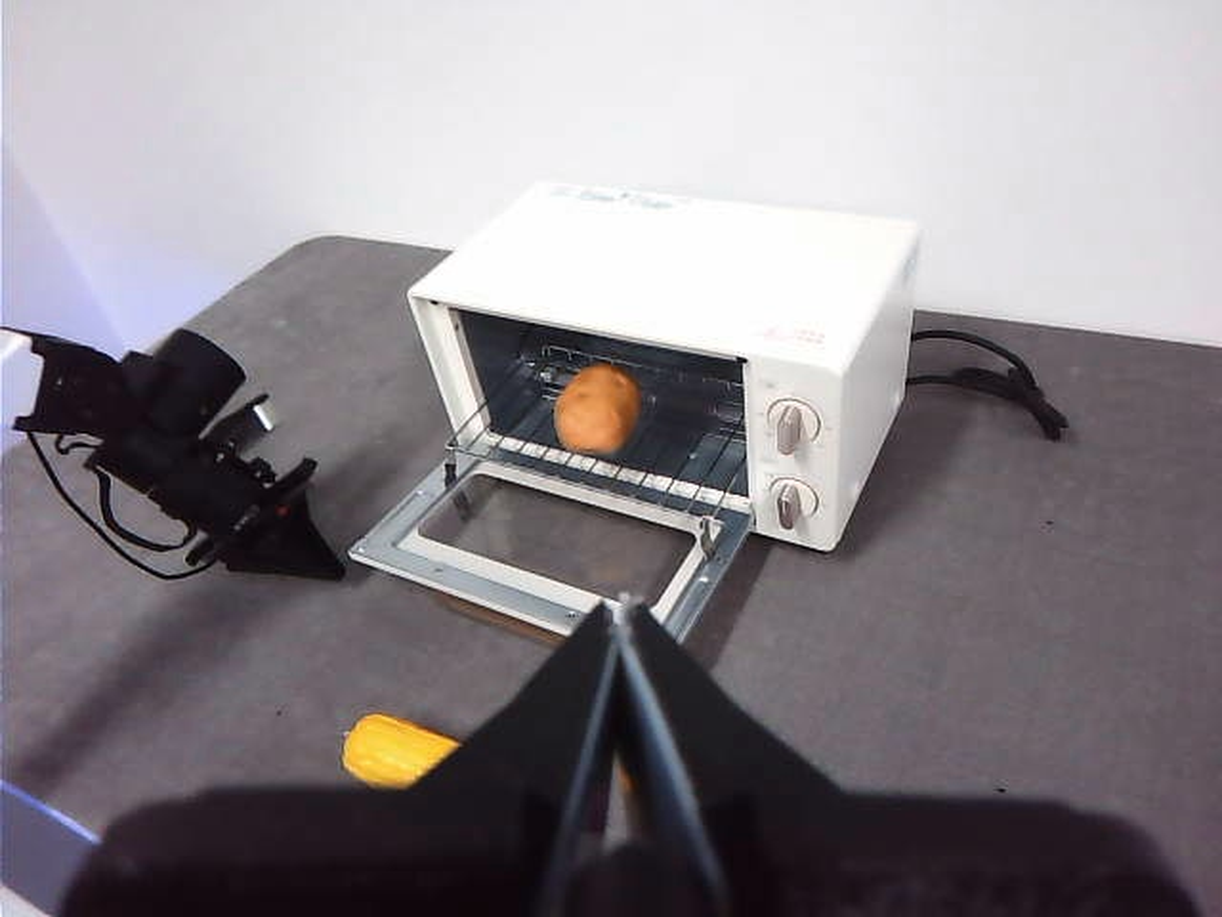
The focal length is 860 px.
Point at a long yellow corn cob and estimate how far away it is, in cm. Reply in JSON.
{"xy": [392, 751], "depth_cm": 56.5}
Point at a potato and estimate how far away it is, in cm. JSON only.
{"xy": [596, 405], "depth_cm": 68.2}
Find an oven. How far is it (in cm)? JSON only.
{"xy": [726, 268], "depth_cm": 65.9}
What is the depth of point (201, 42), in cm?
110.8
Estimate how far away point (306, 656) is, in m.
0.68
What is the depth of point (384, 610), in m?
0.71
